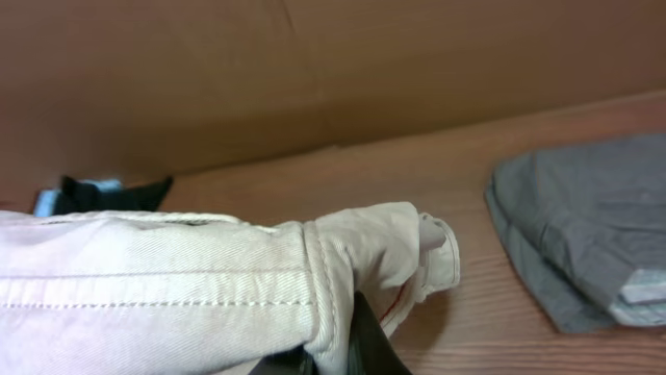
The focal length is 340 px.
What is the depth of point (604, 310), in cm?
41.5
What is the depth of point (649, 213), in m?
0.454
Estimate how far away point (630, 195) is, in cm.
46.8
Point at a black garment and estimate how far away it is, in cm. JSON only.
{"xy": [81, 198], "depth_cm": 74.7}
